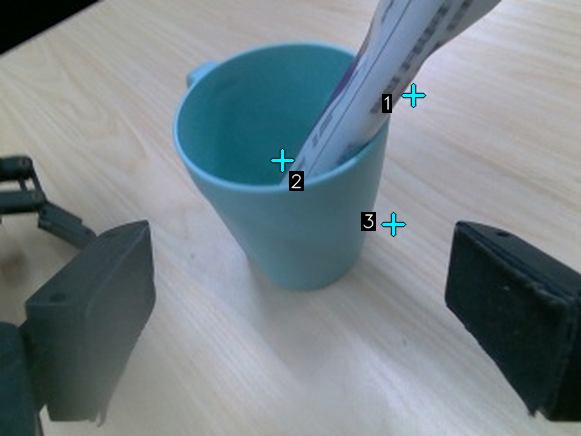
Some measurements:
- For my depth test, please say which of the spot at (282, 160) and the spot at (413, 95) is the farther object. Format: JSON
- {"value": "spot at (413, 95)"}
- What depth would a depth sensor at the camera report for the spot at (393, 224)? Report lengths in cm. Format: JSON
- {"value_cm": 23.4}
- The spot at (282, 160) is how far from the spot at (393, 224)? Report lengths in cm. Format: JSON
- {"value_cm": 7.4}
